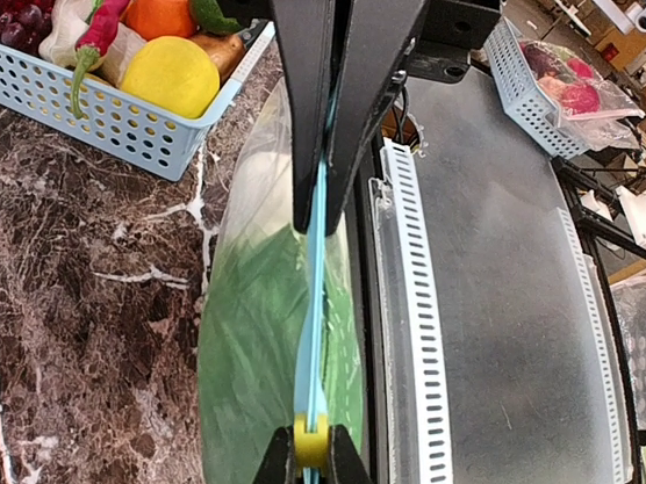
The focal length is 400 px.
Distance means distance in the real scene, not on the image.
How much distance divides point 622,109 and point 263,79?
0.649 m

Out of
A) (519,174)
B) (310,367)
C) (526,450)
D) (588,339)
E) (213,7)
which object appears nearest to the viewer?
(310,367)

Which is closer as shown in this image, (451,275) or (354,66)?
(354,66)

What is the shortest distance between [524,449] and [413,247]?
25.4cm

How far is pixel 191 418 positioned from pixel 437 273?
273 millimetres

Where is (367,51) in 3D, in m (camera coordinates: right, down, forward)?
(0.012, -0.050, 0.096)

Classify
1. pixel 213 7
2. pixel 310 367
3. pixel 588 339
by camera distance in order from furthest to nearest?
pixel 588 339, pixel 213 7, pixel 310 367

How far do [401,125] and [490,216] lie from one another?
16.5cm

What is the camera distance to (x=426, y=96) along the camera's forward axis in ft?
1.837

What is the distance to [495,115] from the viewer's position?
0.649m

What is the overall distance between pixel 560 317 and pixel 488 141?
292 millimetres

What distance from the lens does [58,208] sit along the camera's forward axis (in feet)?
0.847

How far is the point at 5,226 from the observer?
231mm

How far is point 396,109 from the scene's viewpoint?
0.500m

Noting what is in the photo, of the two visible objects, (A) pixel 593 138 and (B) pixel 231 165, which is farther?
(A) pixel 593 138

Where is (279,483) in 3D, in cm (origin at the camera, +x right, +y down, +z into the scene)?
(-0.8, 4.7, 6.7)

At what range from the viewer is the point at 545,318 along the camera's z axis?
456 mm

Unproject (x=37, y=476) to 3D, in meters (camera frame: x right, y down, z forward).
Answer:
(-0.177, 0.150, 0.175)

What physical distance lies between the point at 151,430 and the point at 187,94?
22.8 centimetres

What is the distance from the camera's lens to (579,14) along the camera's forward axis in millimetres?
3372

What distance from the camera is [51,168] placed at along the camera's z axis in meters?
0.268

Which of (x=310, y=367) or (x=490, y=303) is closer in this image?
(x=310, y=367)

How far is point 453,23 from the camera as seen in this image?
121 mm
